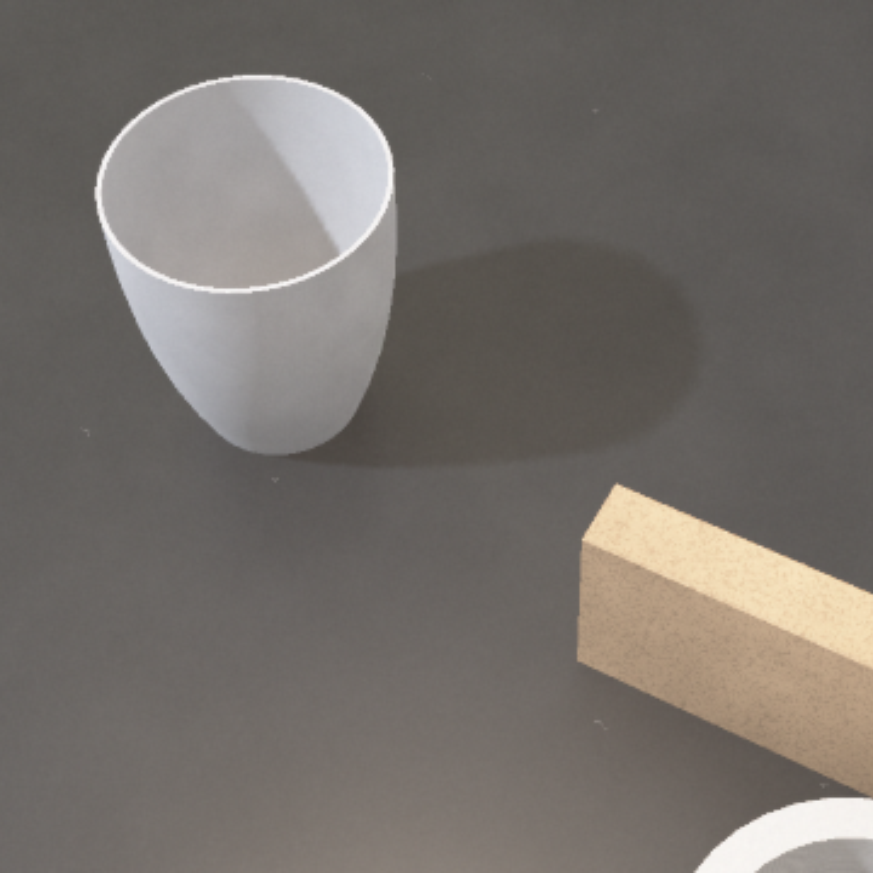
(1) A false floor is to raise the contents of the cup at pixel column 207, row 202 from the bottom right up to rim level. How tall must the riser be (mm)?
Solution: 95 mm.
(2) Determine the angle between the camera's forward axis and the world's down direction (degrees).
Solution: 36°.
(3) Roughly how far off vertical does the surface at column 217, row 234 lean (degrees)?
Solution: 11°.
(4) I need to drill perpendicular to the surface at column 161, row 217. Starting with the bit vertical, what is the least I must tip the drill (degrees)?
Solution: 84°.
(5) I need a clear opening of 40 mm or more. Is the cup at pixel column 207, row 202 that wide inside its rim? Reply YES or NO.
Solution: YES.
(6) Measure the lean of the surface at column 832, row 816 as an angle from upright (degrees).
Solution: 90°.
